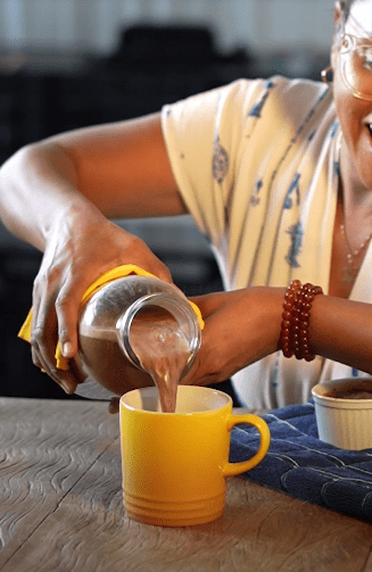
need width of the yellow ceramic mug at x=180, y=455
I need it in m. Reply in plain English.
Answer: The width of the yellow ceramic mug at x=180, y=455 is 0.10 m.
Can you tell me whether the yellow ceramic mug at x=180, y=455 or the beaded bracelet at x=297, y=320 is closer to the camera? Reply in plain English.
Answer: The nearer to the camera, of the yellow ceramic mug at x=180, y=455 and the beaded bracelet at x=297, y=320, is the yellow ceramic mug.
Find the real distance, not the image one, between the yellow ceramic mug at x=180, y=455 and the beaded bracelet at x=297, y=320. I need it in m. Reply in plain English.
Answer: A string stretched from the yellow ceramic mug at x=180, y=455 to the beaded bracelet at x=297, y=320 would measure 0.27 m.
